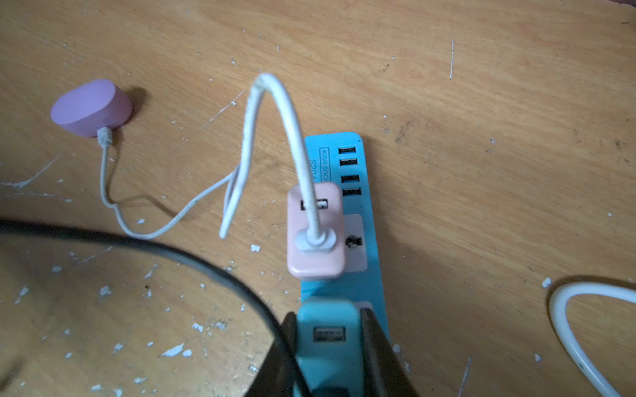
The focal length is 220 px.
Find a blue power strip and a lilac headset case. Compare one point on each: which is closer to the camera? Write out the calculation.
Blue power strip: pixel (336, 151), depth: about 16.1 cm
Lilac headset case: pixel (93, 106), depth: about 20.5 cm
Compare the depths: 16.1 < 20.5
Answer: blue power strip
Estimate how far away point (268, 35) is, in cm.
26.2
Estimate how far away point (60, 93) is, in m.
0.252
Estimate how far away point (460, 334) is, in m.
0.145
